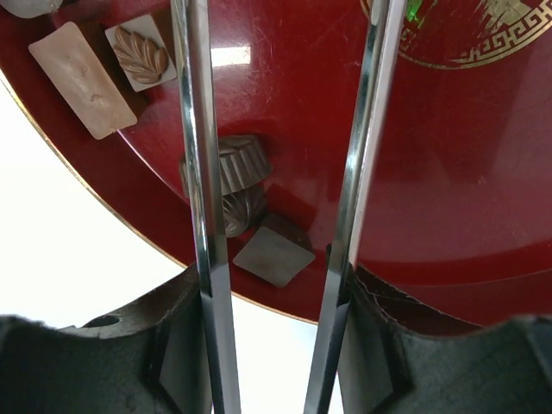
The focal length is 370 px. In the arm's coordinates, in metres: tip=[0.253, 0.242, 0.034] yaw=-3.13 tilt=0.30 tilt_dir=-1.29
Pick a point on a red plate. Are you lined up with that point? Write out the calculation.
Red plate: pixel (506, 230)
Where the gripper would land: (277, 239)
Gap right in the picture ≈ 0.098 m
Gap up in the picture ≈ 0.000 m
Picture right, in the arm's axes = (cos(yaw), sin(yaw)) = (cos(-3.13), sin(-3.13)) = (-1.000, -0.012)
Picture up, in the arm's axes = (-sin(yaw), cos(yaw)) = (0.012, -1.000)
Move = gap right * picture right + gap up * picture up = 0.098 * (-1.000, -0.012) + 0.000 * (0.012, -1.000) = (-0.098, -0.001) m
Goal = tip + move = (0.253, 0.242) + (-0.098, -0.001) = (0.155, 0.241) m
Length of the move = sqrt((-0.098)^2 + (-0.001)^2) = 0.098 m
Lined up (within 0.02 m)? 0.098 >= 0.02, so no
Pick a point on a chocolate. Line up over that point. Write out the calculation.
Chocolate: pixel (72, 53)
Where the gripper would land: (277, 239)
Gap right in the picture ≈ -0.066 m
Gap up in the picture ≈ 0.073 m
Picture right, in the arm's axes = (cos(yaw), sin(yaw)) = (cos(-3.13), sin(-3.13)) = (-1.000, -0.012)
Picture up, in the arm's axes = (-sin(yaw), cos(yaw)) = (0.012, -1.000)
Move = gap right * picture right + gap up * picture up = -0.066 * (-1.000, -0.012) + 0.073 * (0.012, -1.000) = (0.067, -0.072) m
Goal = tip + move = (0.253, 0.242) + (0.067, -0.072) = (0.320, 0.170) m
Length of the move = sqrt(0.067^2 + (-0.072)^2) = 0.098 m
Lined up to begin with (within 0.02 m)? 0.098 >= 0.02, so no
